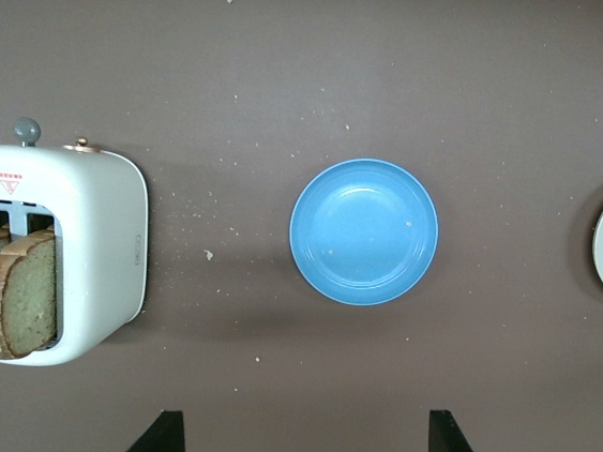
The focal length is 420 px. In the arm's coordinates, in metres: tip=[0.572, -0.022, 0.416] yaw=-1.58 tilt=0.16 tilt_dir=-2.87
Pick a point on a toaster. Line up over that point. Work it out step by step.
Toaster: pixel (81, 190)
Where the gripper would land: (313, 236)
Error right in the image ≈ -0.221 m
Error up in the image ≈ 0.077 m
Image right, in the arm's axes = (cos(yaw), sin(yaw)) = (cos(-1.58), sin(-1.58)) = (-0.009, -1.000)
Image up, in the arm's axes = (-sin(yaw), cos(yaw)) = (1.000, -0.009)
Move = error right × image right + error up × image up = -0.221 × (-0.009, -1.000) + 0.077 × (1.000, -0.009) = (0.079, 0.220) m
Goal = tip + move = (0.572, -0.022) + (0.079, 0.220) = (0.651, 0.198) m
Length of the move = √(0.079² + 0.220²) = 0.234 m
Already lined up (within 0.02 m)? 0.234 ≥ 0.02, so no
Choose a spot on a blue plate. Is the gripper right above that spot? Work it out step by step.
Blue plate: pixel (363, 222)
Where the gripper would land: (313, 236)
Error right in the image ≈ 0.069 m
Error up in the image ≈ 0.018 m
Image right, in the arm's axes = (cos(yaw), sin(yaw)) = (cos(-1.58), sin(-1.58)) = (-0.009, -1.000)
Image up, in the arm's axes = (-sin(yaw), cos(yaw)) = (1.000, -0.009)
Move = error right × image right + error up × image up = 0.069 × (-0.009, -1.000) + 0.018 × (1.000, -0.009) = (0.017, -0.069) m
Goal = tip + move = (0.572, -0.022) + (0.017, -0.069) = (0.589, -0.091) m
Length of the move = √(0.017² + (-0.069)²) = 0.071 m
Lined up (within 0.02 m)? 0.071 ≥ 0.02, so no
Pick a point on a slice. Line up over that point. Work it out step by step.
Slice: pixel (23, 313)
Where the gripper would land: (313, 236)
Error right in the image ≈ -0.260 m
Error up in the image ≈ -0.027 m
Image right, in the arm's axes = (cos(yaw), sin(yaw)) = (cos(-1.58), sin(-1.58)) = (-0.009, -1.000)
Image up, in the arm's axes = (-sin(yaw), cos(yaw)) = (1.000, -0.009)
Move = error right × image right + error up × image up = -0.260 × (-0.009, -1.000) + (-0.027) × (1.000, -0.009) = (-0.025, 0.260) m
Goal = tip + move = (0.572, -0.022) + (-0.025, 0.260) = (0.547, 0.238) m
Length of the move = √((-0.025)² + 0.260²) = 0.261 m
Already lined up (within 0.02 m)? 0.261 ≥ 0.02, so no
